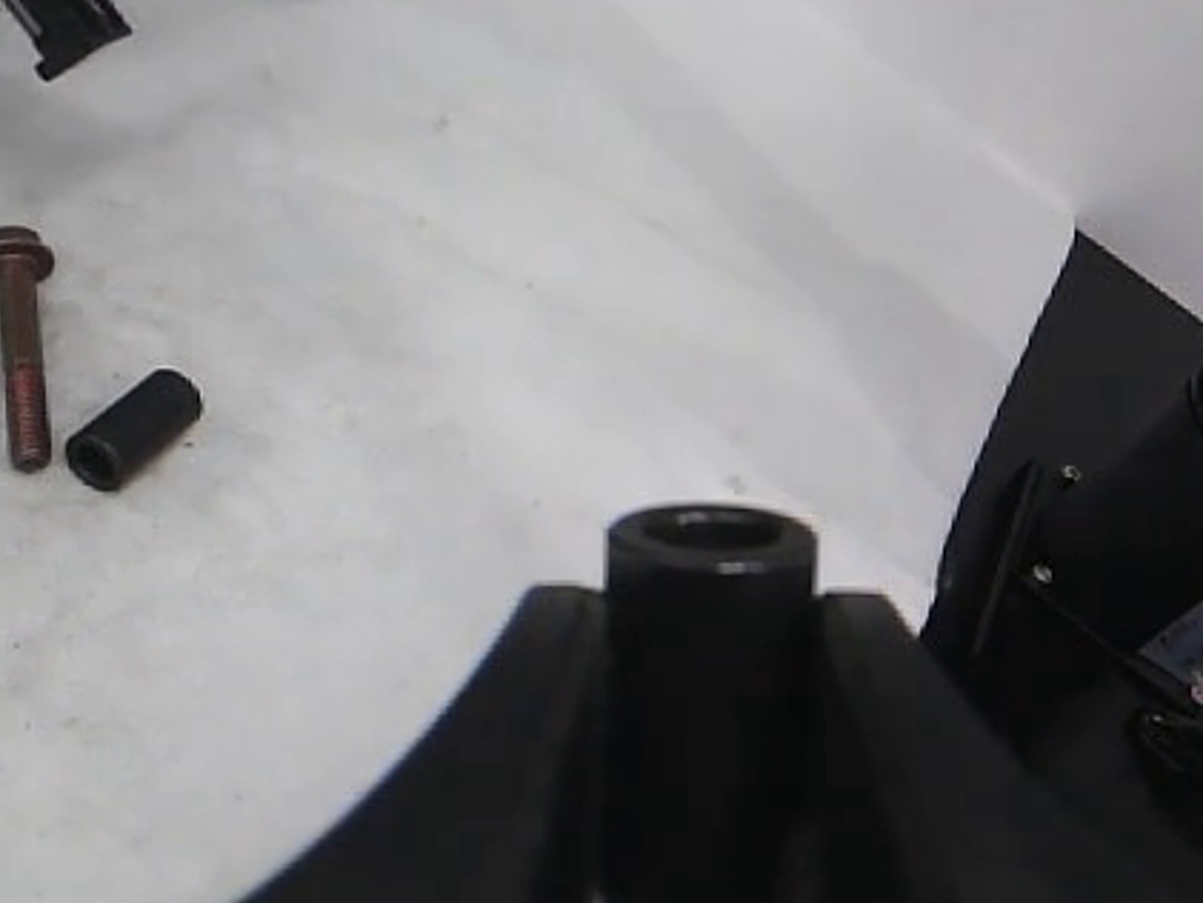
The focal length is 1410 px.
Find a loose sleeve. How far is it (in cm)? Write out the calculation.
Location: (132, 427)
Edge pixels: (78, 476), (192, 385)
Span in the image = √((192 − 78)² + (476 − 385)²) = 146 px
True span ≈ 3.6 cm
Depth = focal length × true span / span in the image = 1410 × 3.6 / 146 = 34.8 cm
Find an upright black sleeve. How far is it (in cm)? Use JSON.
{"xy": [704, 732], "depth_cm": 10.7}
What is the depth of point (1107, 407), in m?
0.648
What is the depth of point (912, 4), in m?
0.757
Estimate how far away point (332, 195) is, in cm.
48.5
